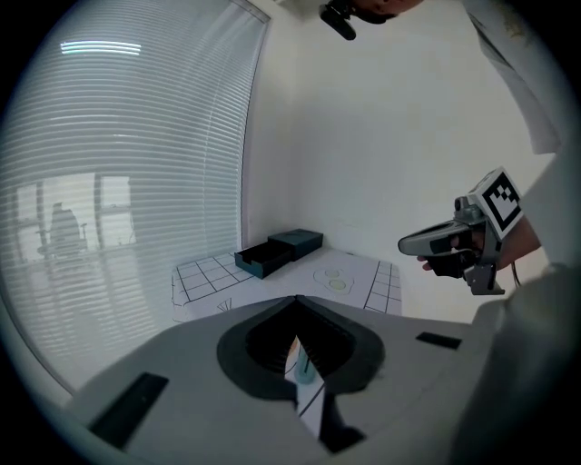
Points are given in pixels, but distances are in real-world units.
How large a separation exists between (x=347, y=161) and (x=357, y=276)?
1.579 feet

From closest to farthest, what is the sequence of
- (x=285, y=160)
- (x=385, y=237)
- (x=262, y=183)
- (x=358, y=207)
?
(x=385, y=237), (x=358, y=207), (x=262, y=183), (x=285, y=160)

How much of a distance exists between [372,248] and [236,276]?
532 mm

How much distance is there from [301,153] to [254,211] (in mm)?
403

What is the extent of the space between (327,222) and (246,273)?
0.435 metres

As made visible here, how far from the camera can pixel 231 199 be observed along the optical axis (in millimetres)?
536

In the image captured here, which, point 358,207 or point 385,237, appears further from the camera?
point 358,207

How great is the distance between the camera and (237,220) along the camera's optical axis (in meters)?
0.572

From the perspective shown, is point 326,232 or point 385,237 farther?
point 326,232

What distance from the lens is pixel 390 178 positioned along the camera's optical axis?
0.452 meters

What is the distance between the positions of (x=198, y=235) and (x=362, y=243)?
0.666 m

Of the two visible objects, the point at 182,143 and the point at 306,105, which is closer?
the point at 182,143

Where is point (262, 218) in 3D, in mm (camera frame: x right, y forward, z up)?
(-140, 648, 64)

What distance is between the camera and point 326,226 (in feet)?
2.138

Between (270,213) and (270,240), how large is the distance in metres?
0.179

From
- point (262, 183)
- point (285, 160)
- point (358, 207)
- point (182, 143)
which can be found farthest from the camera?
point (285, 160)

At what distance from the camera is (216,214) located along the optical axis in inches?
19.64

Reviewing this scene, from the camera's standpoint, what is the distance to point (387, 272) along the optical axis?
1.387 feet

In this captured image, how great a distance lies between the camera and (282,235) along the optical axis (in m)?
0.589

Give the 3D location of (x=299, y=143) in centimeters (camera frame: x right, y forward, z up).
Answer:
(3.9, 67.7, 48.2)

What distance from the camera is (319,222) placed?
672 mm

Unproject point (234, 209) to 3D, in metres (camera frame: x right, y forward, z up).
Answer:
(-0.245, 0.557, 0.096)

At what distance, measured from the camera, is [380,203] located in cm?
49.1
